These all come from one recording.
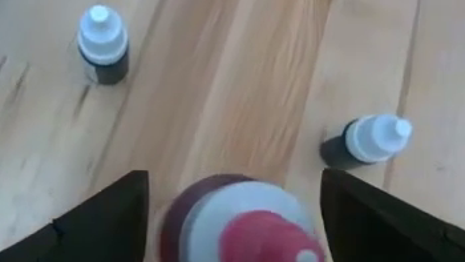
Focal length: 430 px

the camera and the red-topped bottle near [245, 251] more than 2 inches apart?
Yes.
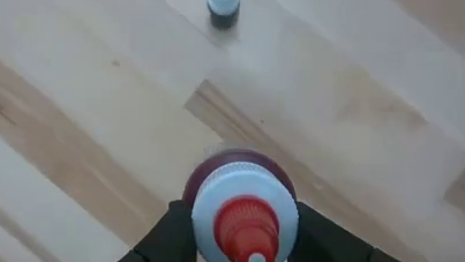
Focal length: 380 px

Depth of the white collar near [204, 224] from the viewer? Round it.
4 inches.
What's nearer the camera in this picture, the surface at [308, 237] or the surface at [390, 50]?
The surface at [308, 237].
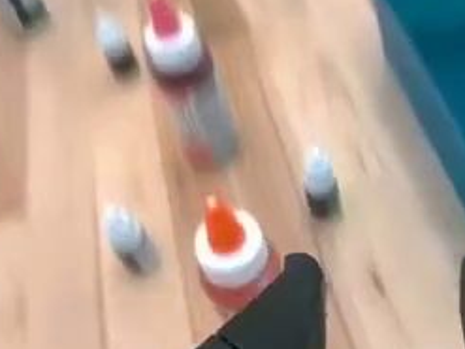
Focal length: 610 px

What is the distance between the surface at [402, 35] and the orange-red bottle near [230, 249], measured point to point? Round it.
7 inches.
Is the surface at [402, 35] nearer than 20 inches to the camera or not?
Yes.
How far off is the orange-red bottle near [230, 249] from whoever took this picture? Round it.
10 inches.
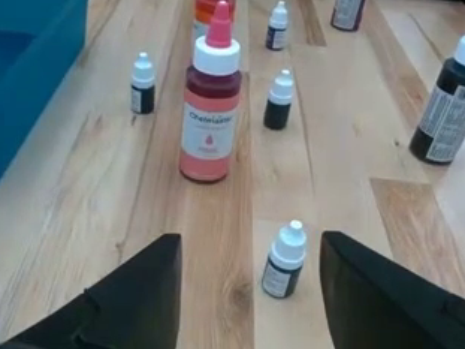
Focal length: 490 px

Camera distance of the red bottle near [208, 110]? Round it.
12 inches.
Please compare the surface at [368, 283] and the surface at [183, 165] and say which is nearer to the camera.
The surface at [368, 283].
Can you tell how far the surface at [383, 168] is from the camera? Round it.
15 inches.
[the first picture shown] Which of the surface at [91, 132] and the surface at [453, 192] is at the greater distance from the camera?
The surface at [453, 192].
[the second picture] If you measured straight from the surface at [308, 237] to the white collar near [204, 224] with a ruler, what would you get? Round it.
1 inch.
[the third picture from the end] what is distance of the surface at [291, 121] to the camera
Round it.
9 inches.
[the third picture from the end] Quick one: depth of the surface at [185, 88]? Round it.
9 inches.
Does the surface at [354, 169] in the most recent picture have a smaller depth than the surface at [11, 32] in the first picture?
No.
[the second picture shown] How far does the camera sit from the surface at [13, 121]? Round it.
9 inches.
